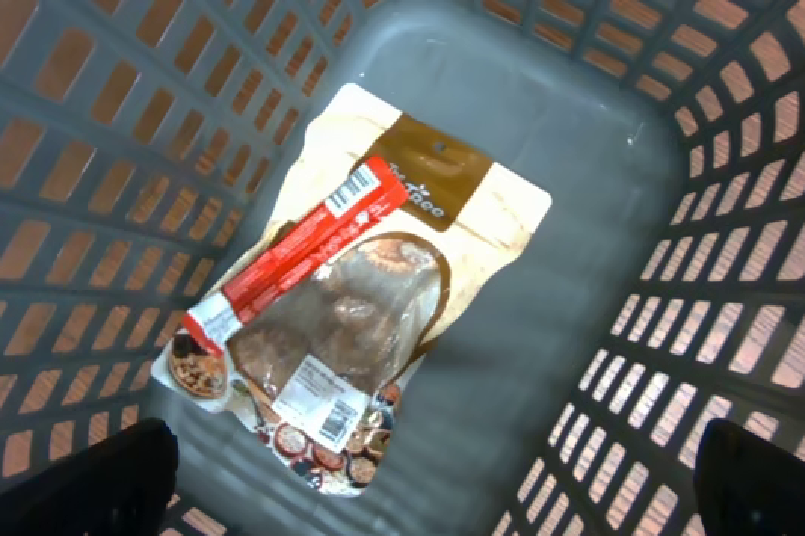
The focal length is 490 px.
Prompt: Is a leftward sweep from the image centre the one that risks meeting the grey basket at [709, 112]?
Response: No

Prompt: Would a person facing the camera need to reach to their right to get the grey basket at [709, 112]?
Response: No

